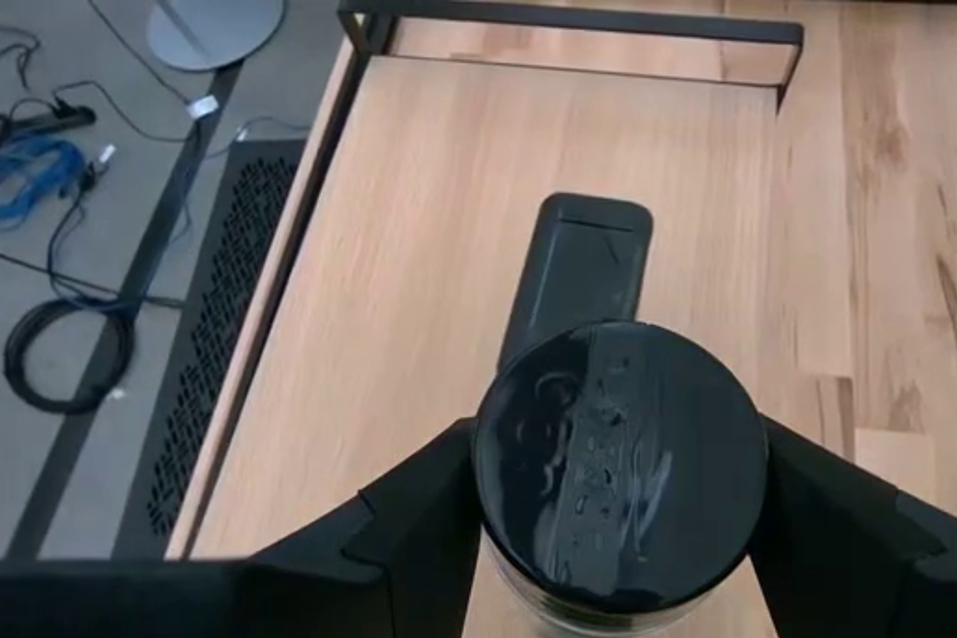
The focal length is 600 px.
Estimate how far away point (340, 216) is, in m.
0.263
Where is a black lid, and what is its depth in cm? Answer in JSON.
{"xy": [622, 447], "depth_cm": 8.8}
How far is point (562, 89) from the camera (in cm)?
28.0
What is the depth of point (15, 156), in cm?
162.1
